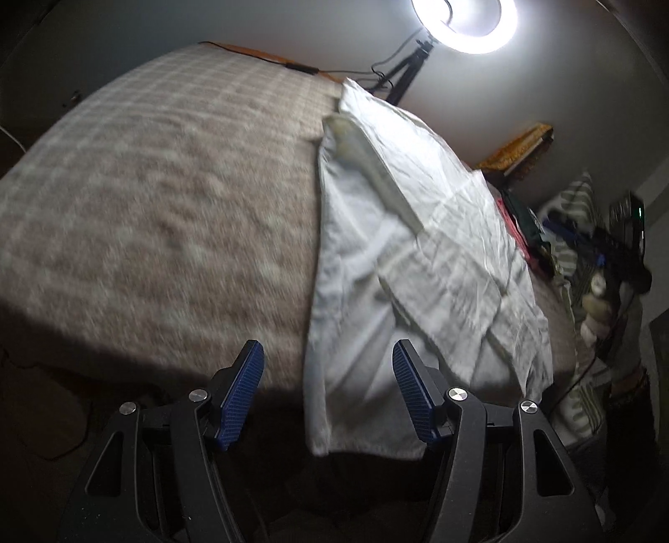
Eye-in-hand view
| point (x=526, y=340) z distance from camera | 263 millimetres |
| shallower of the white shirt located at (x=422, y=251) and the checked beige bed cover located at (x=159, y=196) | The checked beige bed cover |
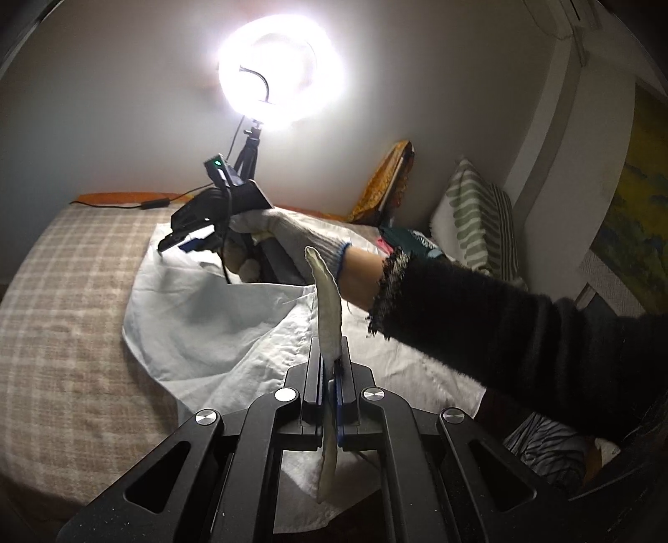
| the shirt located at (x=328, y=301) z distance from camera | 97 millimetres |
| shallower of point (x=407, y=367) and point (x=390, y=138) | Point (x=407, y=367) |
